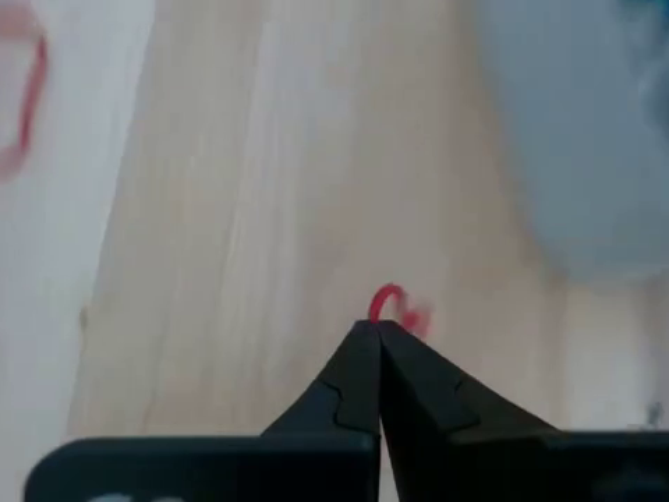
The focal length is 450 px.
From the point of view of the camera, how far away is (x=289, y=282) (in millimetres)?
179

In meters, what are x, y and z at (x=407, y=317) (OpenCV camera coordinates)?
(0.030, 0.027, 0.185)

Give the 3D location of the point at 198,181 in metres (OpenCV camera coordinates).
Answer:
(-0.055, -0.028, 0.182)

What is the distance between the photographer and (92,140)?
0.18 m

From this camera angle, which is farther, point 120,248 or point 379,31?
point 379,31

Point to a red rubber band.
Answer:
(392, 301)

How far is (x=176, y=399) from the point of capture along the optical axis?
6.35 inches

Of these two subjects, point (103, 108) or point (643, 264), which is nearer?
point (103, 108)

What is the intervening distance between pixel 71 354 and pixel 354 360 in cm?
12.5

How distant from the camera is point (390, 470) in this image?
0.553 feet

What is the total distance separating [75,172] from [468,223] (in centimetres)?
16.3

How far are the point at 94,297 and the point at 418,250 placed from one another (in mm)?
129

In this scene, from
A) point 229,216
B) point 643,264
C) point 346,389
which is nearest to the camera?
point 346,389

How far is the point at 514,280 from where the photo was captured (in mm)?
198

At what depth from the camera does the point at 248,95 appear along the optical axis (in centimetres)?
19.6

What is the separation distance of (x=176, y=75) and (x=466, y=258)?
14.7cm

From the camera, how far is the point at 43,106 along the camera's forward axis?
0.18 meters

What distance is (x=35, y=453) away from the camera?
0.489 feet
